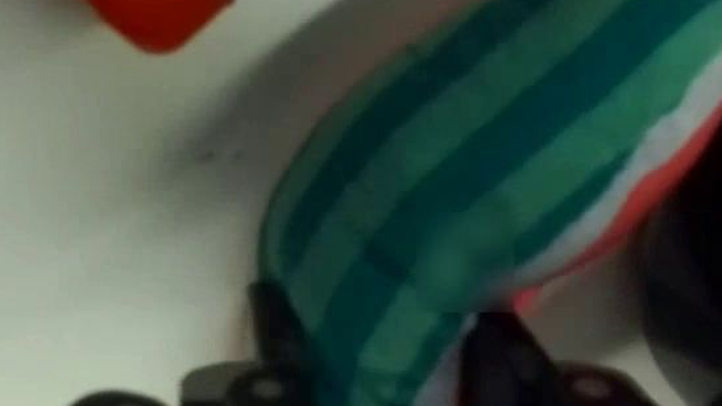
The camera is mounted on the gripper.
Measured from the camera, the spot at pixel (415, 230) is 15 centimeters away.
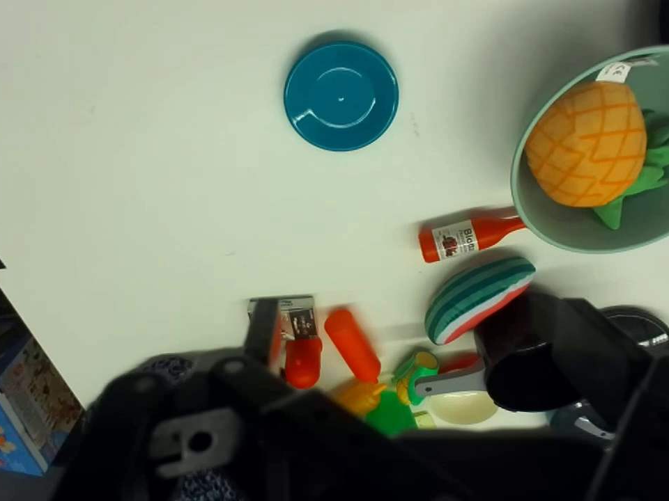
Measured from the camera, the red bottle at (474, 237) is 50 centimeters away.
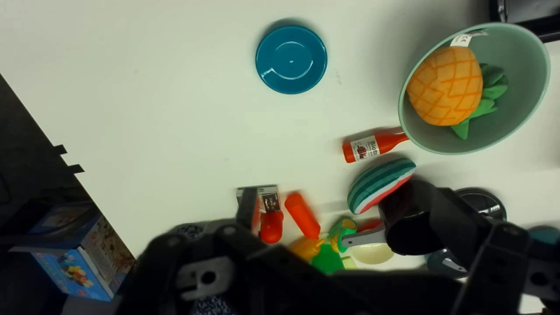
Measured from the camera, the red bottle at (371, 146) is 49 centimeters away.
